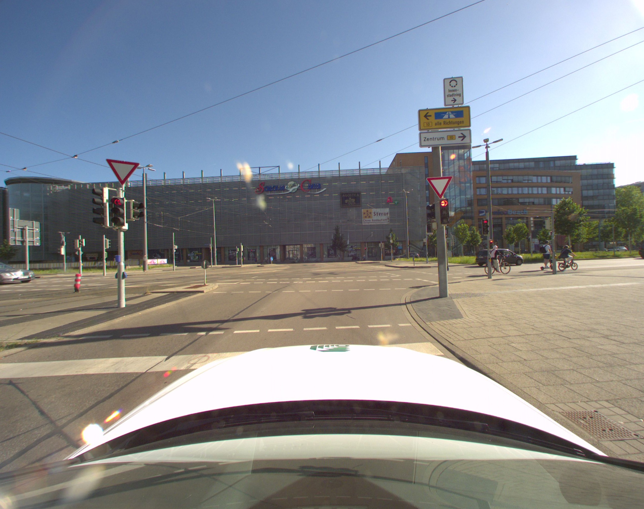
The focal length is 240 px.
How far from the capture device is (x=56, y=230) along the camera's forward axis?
2628 inches

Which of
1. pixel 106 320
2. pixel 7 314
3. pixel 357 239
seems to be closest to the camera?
pixel 106 320

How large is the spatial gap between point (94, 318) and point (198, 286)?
5.38 metres

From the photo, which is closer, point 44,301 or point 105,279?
point 44,301

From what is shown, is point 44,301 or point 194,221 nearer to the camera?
point 44,301

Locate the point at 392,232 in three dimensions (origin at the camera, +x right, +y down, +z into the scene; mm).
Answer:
(14820, -4707, 54314)

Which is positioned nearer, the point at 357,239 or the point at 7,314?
the point at 7,314

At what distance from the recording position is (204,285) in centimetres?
1120

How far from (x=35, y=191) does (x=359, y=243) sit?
90302mm

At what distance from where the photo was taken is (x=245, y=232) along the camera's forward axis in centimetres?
6392

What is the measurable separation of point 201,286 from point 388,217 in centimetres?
5644

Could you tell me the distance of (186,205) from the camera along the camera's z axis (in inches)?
2580

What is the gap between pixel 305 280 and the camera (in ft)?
45.2

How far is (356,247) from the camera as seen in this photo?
62953 millimetres

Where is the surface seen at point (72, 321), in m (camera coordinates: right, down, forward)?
(-5.88, 1.57, 5.58)

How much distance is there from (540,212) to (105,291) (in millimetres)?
90606

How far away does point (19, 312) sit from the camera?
6.62 meters

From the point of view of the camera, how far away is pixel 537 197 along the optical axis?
6713cm

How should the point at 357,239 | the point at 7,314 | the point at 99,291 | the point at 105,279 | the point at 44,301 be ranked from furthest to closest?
the point at 357,239 → the point at 105,279 → the point at 99,291 → the point at 44,301 → the point at 7,314

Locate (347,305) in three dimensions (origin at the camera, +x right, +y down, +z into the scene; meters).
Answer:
(0.64, 1.57, 7.35)

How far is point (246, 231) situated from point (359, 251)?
30.5 m

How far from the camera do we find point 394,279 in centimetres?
1358

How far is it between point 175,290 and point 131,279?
32.6 feet
